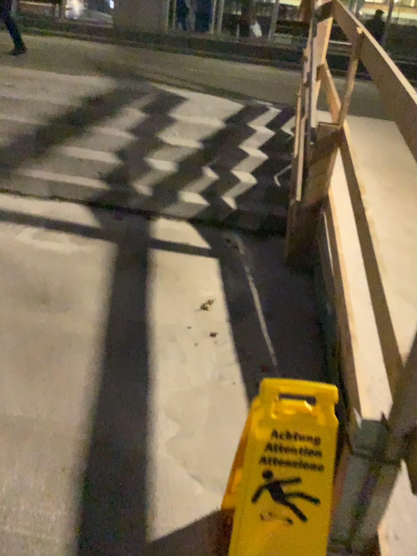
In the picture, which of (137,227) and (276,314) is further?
(137,227)

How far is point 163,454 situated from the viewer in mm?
1916

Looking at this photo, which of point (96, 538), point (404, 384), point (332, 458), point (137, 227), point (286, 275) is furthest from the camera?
point (137, 227)

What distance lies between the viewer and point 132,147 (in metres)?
4.80

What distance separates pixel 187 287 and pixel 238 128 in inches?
91.2

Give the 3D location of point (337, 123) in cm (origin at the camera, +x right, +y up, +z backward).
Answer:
(80, 96, -323)

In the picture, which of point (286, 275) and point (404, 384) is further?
point (286, 275)

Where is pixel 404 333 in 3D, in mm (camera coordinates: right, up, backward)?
(934, -264, -2457)

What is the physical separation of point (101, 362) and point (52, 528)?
92 centimetres

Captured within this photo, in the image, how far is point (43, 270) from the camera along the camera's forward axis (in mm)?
3219

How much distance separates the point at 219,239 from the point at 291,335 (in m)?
1.43

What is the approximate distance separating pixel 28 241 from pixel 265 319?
69.9 inches

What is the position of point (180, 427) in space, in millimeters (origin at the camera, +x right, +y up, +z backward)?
(-111, -594, -2056)

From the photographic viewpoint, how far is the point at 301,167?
3921 millimetres

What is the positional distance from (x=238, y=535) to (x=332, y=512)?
11.6 inches

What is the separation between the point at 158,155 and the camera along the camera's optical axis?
4.70 metres

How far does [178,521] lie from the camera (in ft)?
5.40

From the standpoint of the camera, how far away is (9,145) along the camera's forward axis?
16.2 ft

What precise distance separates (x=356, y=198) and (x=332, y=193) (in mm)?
1000

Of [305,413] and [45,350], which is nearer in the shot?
[305,413]

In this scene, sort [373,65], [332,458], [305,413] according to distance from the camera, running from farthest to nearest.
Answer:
[373,65] > [332,458] > [305,413]

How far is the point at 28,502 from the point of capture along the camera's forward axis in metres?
1.64

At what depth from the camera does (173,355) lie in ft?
8.35
